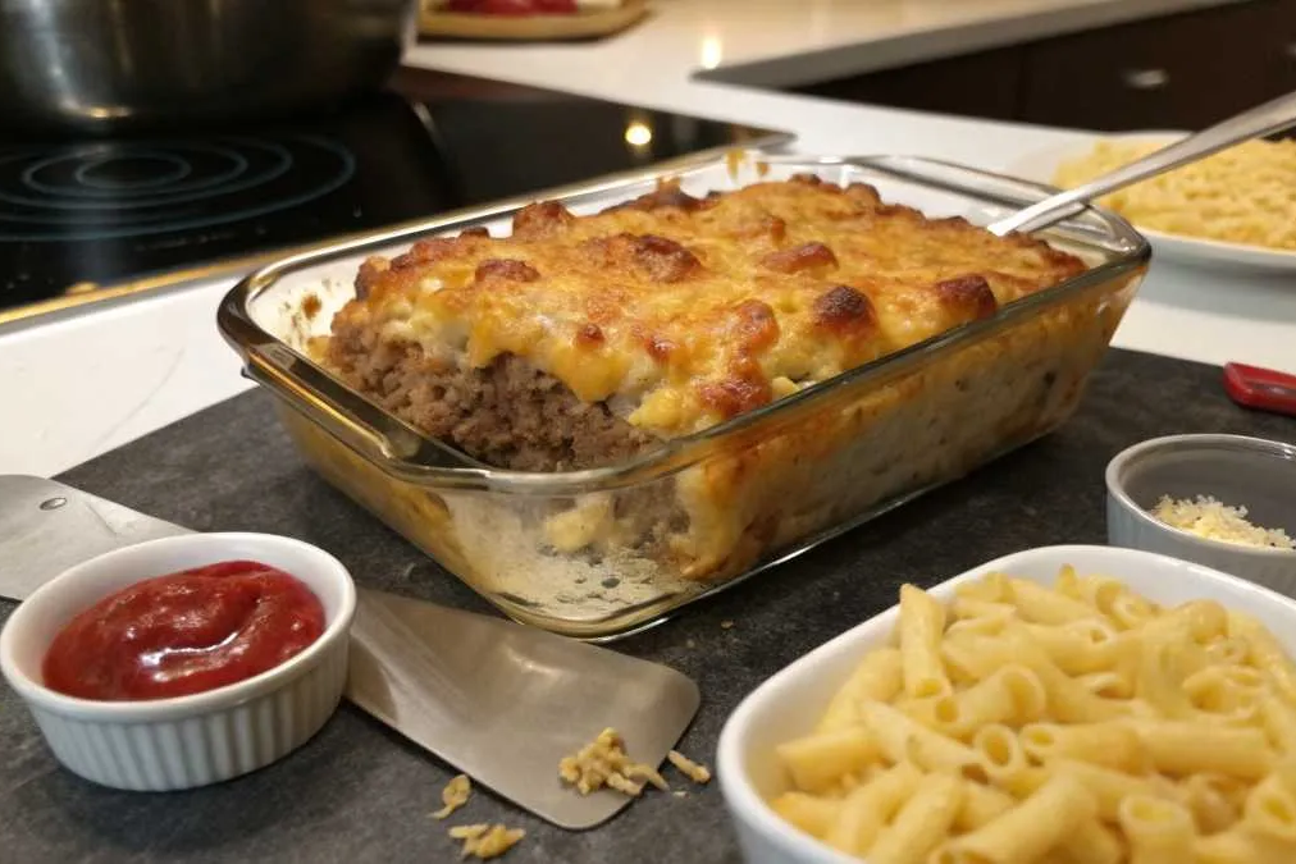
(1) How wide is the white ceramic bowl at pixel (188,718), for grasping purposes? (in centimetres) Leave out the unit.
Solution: 8.8
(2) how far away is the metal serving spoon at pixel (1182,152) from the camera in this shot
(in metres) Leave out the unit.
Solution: 0.760
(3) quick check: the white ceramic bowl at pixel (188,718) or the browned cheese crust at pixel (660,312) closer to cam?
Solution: white ceramic bowl
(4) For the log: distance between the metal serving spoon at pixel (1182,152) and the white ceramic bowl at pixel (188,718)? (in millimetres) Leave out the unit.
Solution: 456
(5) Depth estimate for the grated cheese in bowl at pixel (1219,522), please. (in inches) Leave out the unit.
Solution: 23.3
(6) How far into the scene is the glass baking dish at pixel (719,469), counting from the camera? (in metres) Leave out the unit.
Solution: 0.553
